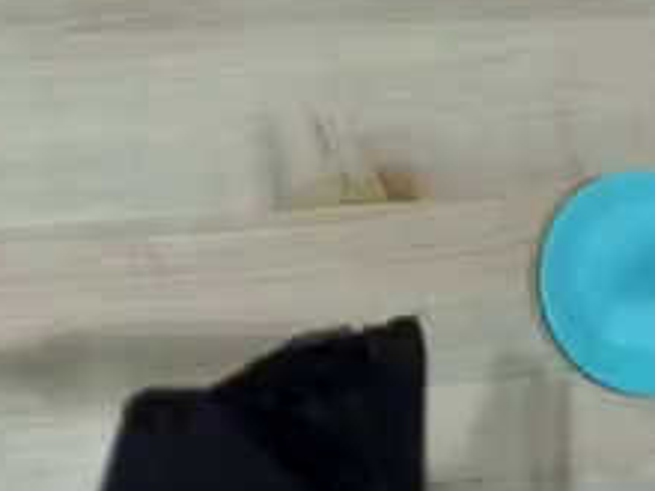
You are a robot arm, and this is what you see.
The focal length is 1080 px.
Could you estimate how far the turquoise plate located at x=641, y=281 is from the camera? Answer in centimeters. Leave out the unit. 31.9
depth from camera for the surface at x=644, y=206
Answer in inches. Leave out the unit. 12.7
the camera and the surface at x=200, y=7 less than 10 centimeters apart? No.
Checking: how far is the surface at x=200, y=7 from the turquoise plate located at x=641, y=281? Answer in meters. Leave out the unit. 0.153
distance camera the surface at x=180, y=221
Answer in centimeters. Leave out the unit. 30.9
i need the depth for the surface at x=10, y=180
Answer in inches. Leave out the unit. 12.0
